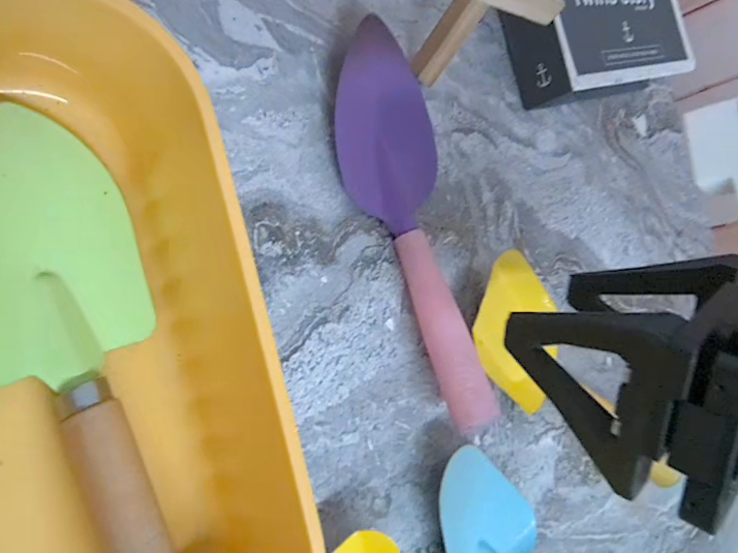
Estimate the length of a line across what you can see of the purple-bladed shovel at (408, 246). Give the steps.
Actual size ~ 19.1 cm
Edges: (357, 28), (446, 405)
Apparent size = sqrt((446 - 357)**2 + (405 - 28)**2) = 387 px
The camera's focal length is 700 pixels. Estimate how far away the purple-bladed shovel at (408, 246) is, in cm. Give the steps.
Depth = focal length * actual size / apparent size = 700 * 19.1 / 387 = 34.5 cm
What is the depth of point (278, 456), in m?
0.25
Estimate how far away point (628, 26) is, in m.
0.50
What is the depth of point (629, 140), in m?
0.55
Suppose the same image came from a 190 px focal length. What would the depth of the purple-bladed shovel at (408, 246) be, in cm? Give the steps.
Depth = focal length * actual size / apparent size = 190 * 19.1 / 387 = 9.4 cm
